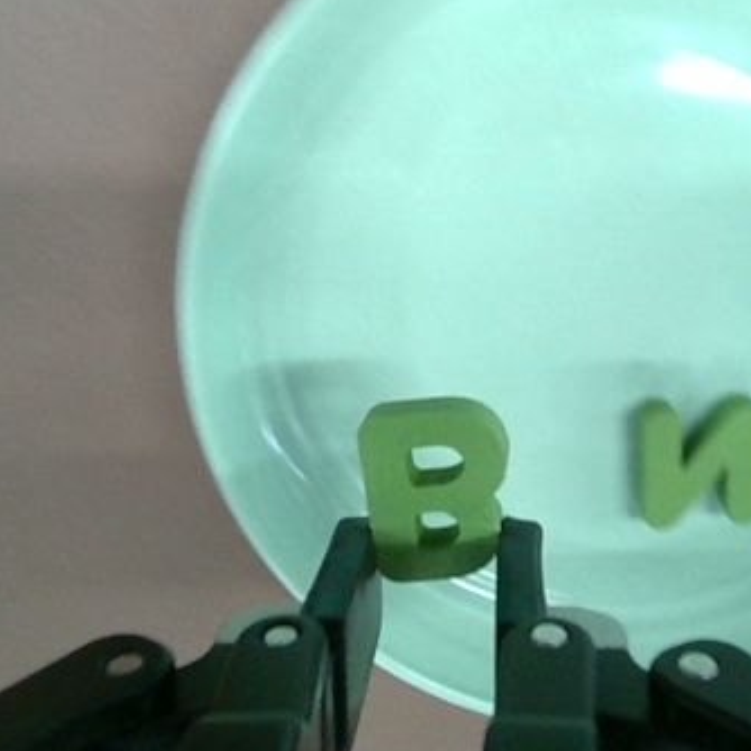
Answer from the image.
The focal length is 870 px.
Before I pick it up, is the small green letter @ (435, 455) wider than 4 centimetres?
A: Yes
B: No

B

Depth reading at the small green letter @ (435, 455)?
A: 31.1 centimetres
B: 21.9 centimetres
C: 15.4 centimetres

C

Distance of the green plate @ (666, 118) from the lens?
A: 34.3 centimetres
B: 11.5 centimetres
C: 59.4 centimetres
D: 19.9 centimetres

D

